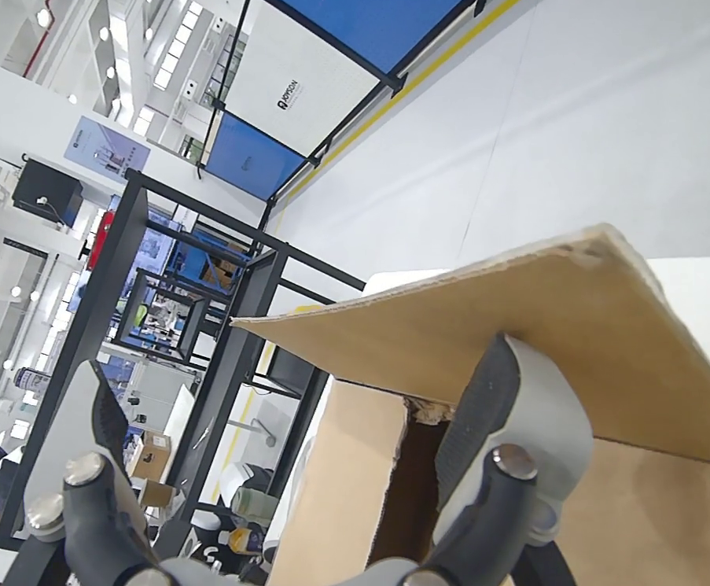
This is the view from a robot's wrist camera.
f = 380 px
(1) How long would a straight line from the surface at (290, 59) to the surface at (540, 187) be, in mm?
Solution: 2297
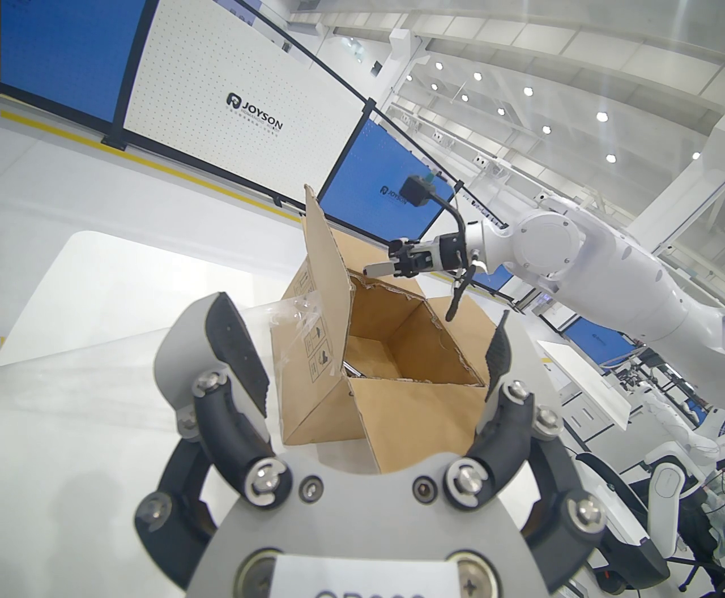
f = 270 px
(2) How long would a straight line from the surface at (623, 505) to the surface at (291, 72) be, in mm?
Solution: 3347
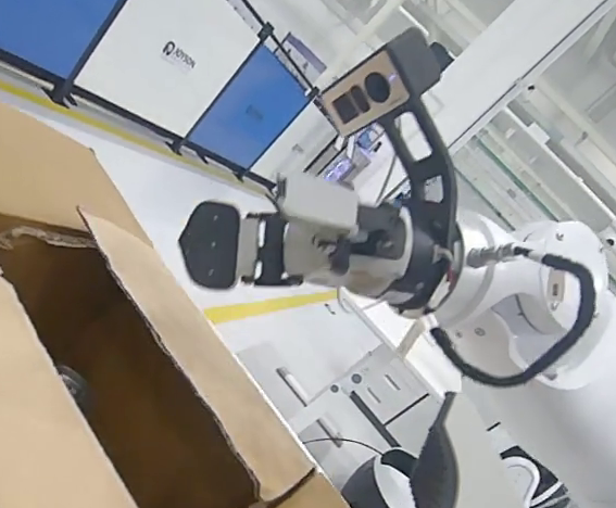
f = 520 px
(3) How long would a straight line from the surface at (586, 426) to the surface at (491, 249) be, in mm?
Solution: 157
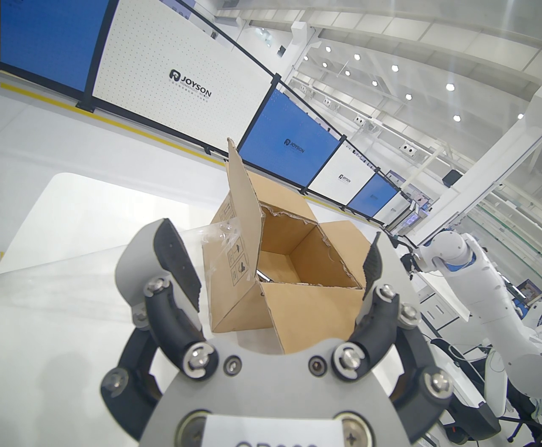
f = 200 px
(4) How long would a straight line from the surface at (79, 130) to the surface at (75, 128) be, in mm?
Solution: 24
